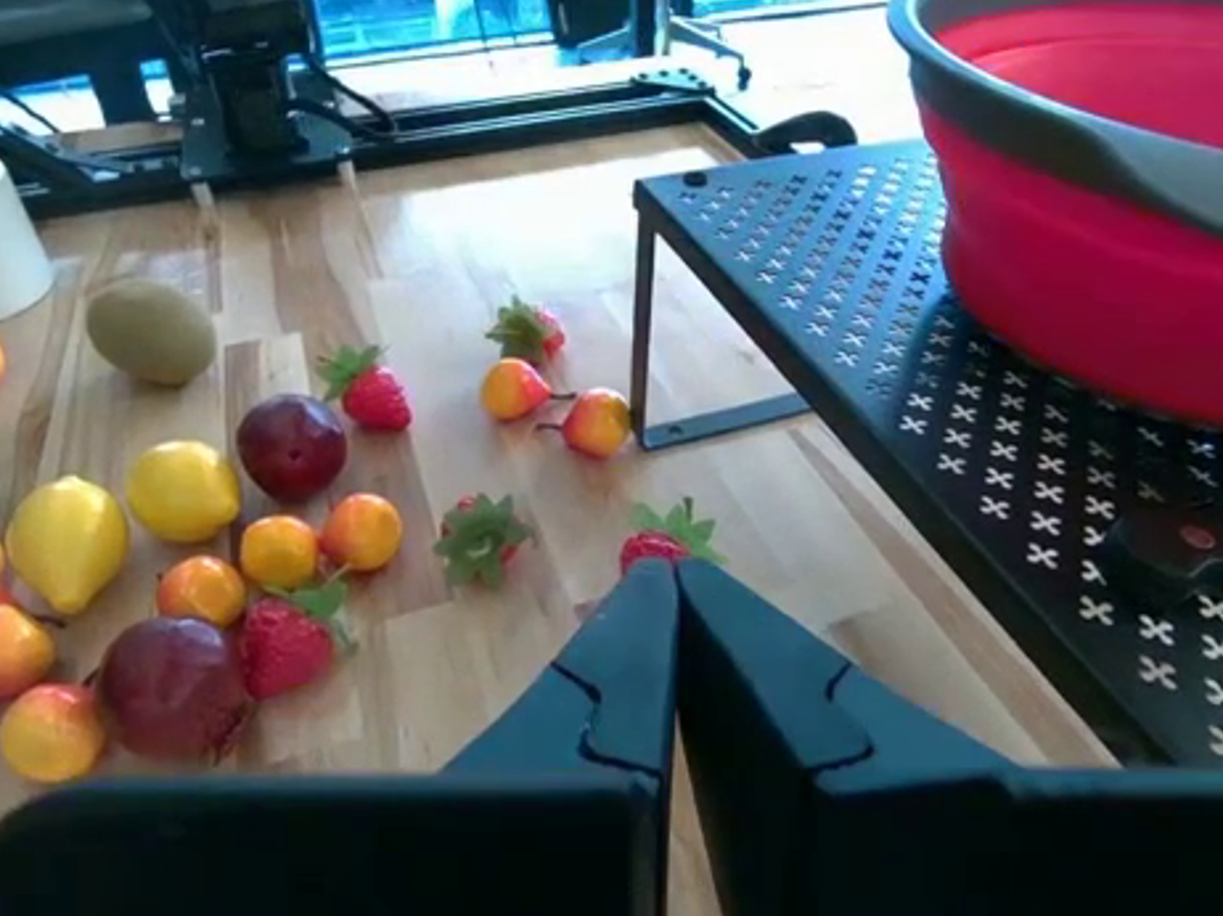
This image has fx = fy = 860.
Operator: I'd like to know the width of the yellow lemon near (181, 480). Give it in cm. Use a full sentence.
Robot: A grasp on the yellow lemon near (181, 480) requires a jaw opening of about 4.5 centimetres.
Operator: Which is nearest the camera out of the yellow lemon near (181, 480) and the green fruit near (146, 321)? Use a full sentence.
Robot: Looking at the yellow lemon near (181, 480) and the green fruit near (146, 321), the camera sits closer to the yellow lemon.
